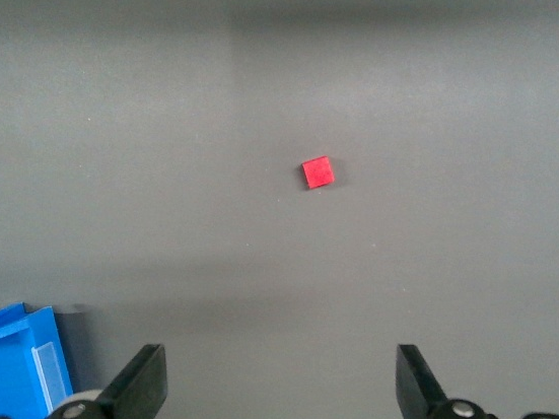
(1) Find a red cube and give the pixel.
Solution: (318, 170)
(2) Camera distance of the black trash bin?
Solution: No black trash bin in view, so I can't say.
(3) Tell me the distance between the camera and the spot at pixel (440, 56).
Solution: 54.2 centimetres
